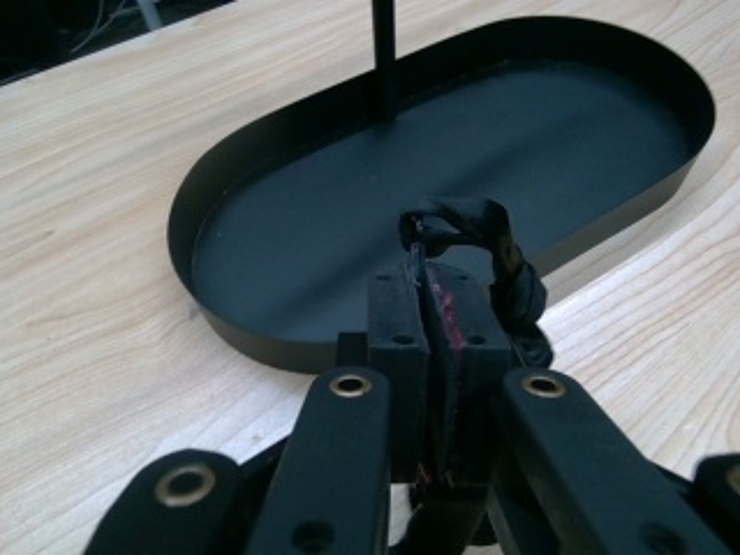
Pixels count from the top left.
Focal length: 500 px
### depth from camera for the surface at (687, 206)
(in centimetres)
Maybe 25.8 cm.

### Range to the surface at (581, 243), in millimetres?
Somewhere near 233 mm.

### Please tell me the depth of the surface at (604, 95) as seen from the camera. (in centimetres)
The camera is 31.3 cm from the surface at (604, 95).

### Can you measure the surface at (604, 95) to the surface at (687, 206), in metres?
0.096 m

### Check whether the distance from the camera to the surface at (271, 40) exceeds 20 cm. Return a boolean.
true

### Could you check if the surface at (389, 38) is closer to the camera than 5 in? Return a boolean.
false

